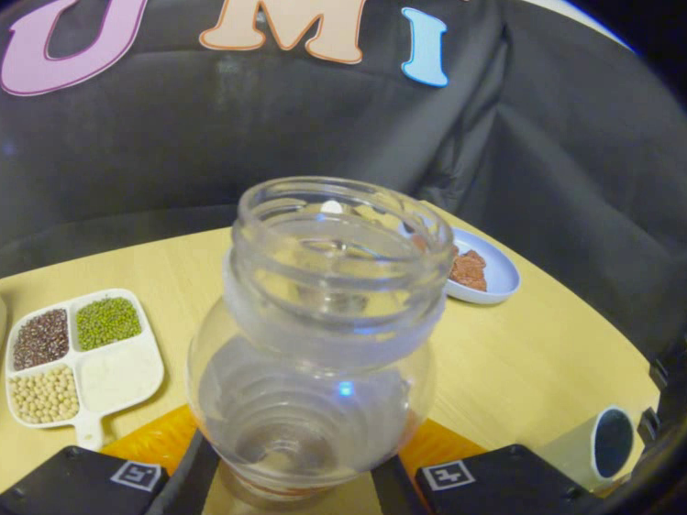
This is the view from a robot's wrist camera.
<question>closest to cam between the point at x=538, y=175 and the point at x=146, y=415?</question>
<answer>point at x=146, y=415</answer>
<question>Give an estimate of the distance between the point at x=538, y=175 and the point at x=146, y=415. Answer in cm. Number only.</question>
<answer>113.4</answer>
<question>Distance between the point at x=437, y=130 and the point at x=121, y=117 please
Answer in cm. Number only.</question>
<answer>72.7</answer>
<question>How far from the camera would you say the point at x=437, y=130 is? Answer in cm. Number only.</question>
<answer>72.2</answer>
